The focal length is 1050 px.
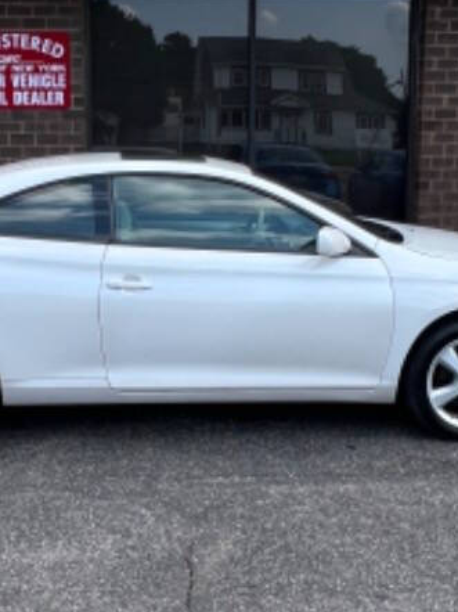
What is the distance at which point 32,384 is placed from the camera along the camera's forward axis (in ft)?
16.9

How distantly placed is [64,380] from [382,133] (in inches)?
189

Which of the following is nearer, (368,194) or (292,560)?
(292,560)

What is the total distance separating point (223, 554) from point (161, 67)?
215 inches

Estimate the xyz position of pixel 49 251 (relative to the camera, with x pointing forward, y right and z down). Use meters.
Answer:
(5.11, -0.89, -0.27)

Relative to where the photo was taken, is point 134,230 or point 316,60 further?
point 316,60

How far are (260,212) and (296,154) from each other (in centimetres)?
376

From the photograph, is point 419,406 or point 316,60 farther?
point 316,60

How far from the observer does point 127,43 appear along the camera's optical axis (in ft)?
28.3

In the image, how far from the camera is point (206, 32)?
8665 millimetres

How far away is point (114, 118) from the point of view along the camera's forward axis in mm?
8749

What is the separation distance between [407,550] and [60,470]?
1.70m

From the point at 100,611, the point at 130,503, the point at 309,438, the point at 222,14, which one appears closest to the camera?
the point at 100,611

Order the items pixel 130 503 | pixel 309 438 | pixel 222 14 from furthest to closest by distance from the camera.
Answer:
pixel 222 14, pixel 309 438, pixel 130 503

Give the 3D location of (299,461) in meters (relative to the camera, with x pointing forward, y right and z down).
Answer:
(5.17, 0.34, 0.75)

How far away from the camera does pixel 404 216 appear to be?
9.15 metres

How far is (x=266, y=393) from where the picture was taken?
5.32 m

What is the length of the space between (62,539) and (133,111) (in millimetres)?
5182

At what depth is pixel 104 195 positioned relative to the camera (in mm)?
5263

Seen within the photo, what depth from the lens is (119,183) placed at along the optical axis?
529cm

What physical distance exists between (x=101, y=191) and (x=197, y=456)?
4.61 ft

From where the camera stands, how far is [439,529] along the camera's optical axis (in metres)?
4.42

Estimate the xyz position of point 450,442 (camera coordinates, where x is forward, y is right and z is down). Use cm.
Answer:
(548, 112, 69)
